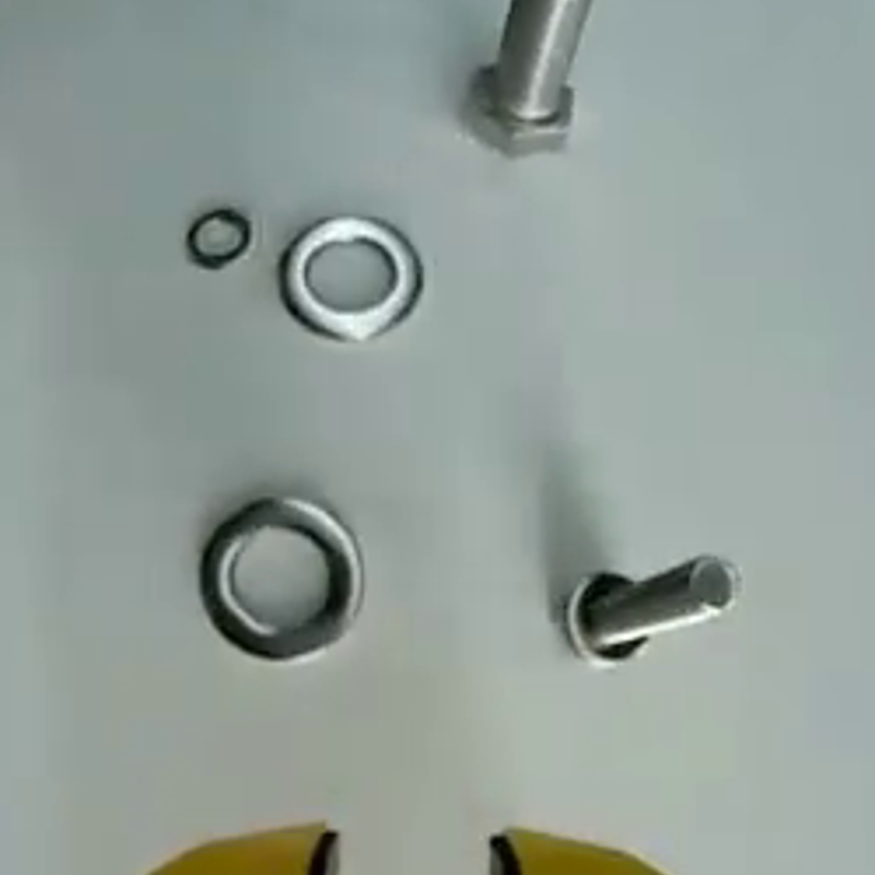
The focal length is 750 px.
1. How far does the small washer at [341, 232] lie from the point of view of this shot? Answer in m. Just the number.
0.182
2. How far does the large bolt at [519, 96] lie from the point of view of this shot? Answer in m. Just the number.
0.178
3. Looking at the small washer at [341, 232], how wide is it? Answer in m. Just the number.
0.034
